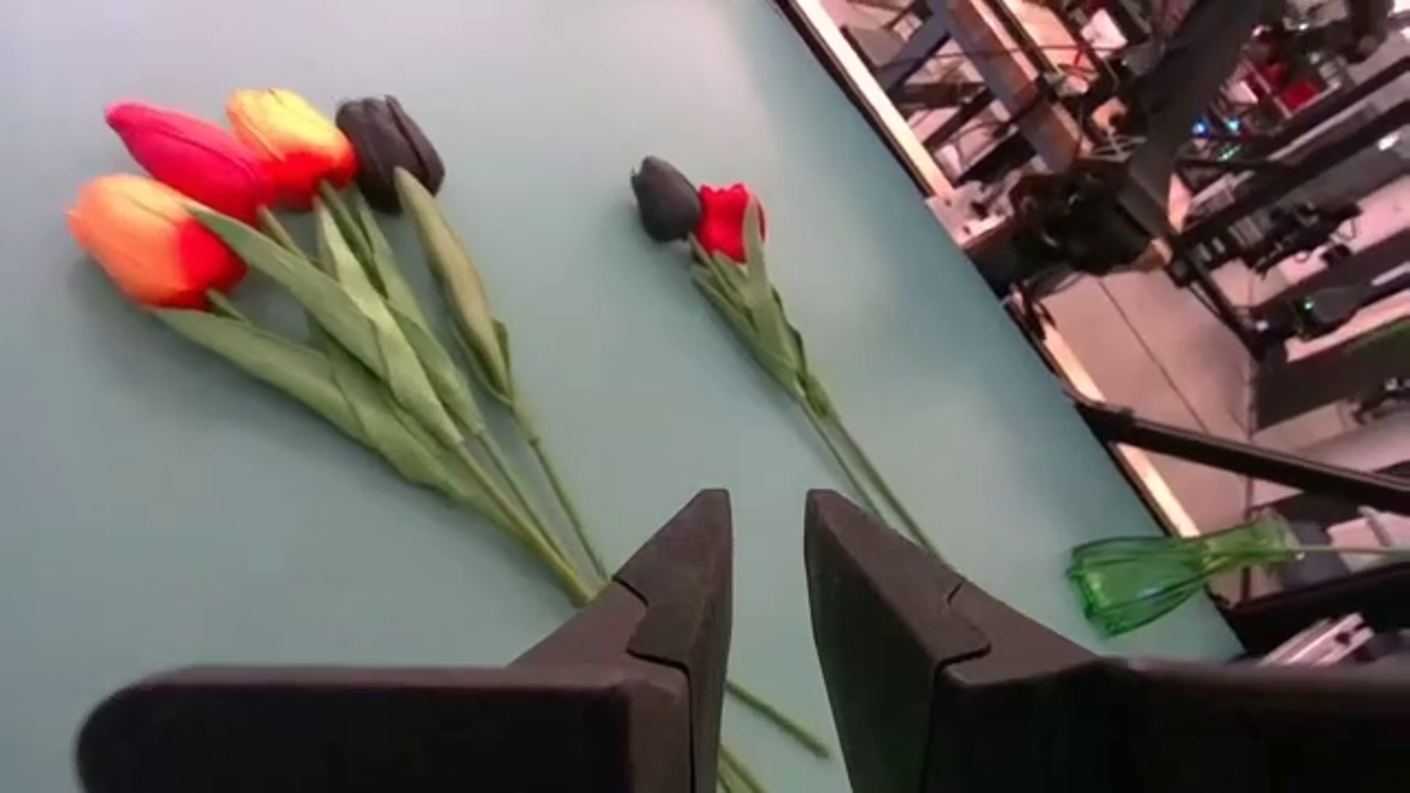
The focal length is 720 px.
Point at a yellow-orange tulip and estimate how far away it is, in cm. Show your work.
Location: (164, 256)
Edges: (111, 278), (188, 209)
Apparent size = sqrt((188 - 111)^2 + (278 - 209)^2) = 103 px
True size: about 3.0 cm
Depth = focal length * true size / apparent size = 720 * 3.0 / 103 = 21.0 cm
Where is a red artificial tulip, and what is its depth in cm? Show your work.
Location: (188, 153)
Edges: (174, 186), (206, 123)
Apparent size = sqrt((206 - 174)^2 + (186 - 123)^2) = 71 px
True size: about 2.3 cm
Depth = focal length * true size / apparent size = 720 * 2.3 / 71 = 23.3 cm
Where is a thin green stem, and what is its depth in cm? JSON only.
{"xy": [776, 717], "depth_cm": 29.7}
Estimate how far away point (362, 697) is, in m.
0.034
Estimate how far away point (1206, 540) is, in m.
0.469
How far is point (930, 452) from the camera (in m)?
0.468
